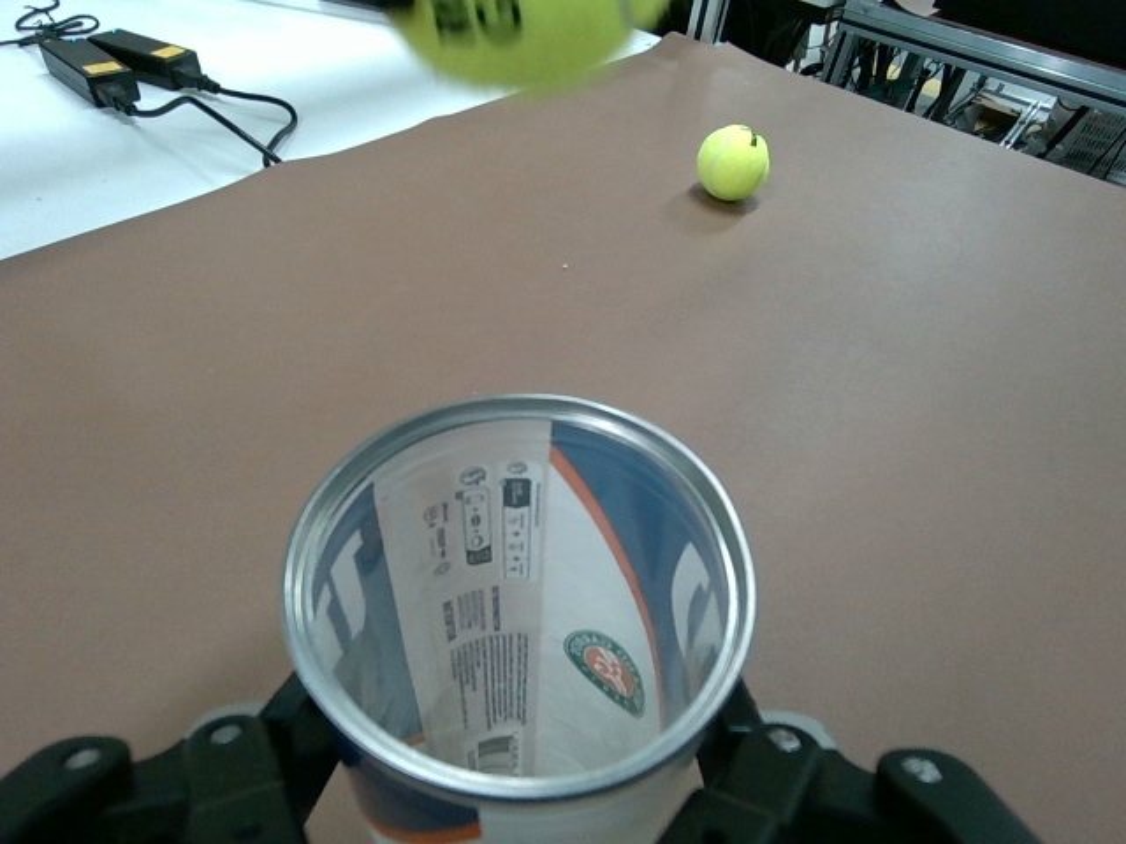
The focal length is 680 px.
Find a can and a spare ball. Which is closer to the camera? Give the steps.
Can: at (521, 607), depth: about 17.0 cm
Spare ball: at (734, 164), depth: about 61.7 cm
Depths: 17.0 < 61.7
Closer: can
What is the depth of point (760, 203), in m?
0.66
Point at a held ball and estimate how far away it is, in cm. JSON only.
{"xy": [521, 34], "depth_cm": 20.2}
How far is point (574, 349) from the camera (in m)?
0.47
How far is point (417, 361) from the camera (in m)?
0.44
